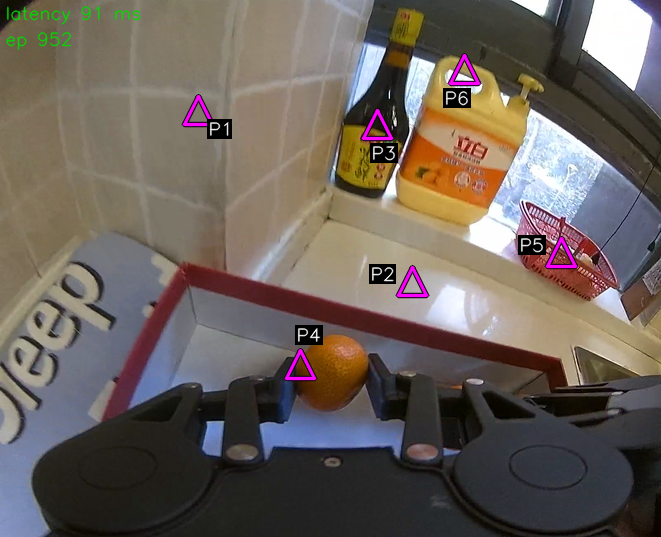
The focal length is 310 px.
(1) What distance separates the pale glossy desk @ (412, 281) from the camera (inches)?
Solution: 15.1 in.
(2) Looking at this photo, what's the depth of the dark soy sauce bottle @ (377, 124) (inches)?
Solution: 13.4 in.
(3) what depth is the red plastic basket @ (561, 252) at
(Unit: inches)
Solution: 13.4 in.
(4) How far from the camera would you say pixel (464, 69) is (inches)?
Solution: 11.2 in.
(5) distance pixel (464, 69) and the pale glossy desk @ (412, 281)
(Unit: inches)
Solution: 11.4 in.
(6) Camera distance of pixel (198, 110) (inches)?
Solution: 5.5 in.
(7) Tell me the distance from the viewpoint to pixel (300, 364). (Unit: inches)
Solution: 5.3 in.
